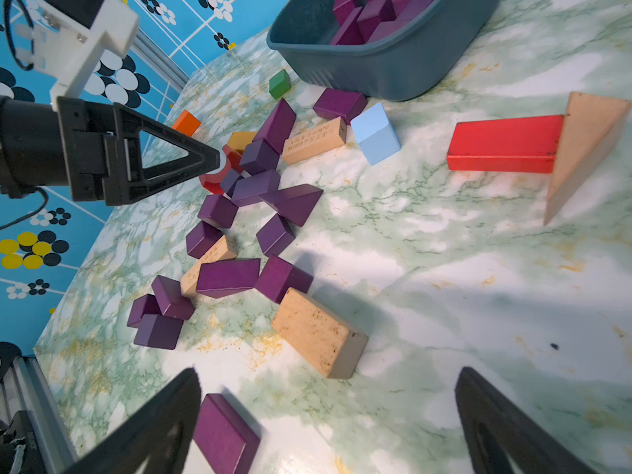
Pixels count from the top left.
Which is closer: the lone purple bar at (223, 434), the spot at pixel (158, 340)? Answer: The lone purple bar at (223, 434)
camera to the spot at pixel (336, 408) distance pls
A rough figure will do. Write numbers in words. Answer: Seventeen centimetres
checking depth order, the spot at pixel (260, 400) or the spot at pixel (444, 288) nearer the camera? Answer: The spot at pixel (444, 288)
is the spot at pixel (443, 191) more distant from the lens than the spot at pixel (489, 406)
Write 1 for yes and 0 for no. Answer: 1
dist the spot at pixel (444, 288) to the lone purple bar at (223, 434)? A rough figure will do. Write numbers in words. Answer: Eighteen centimetres
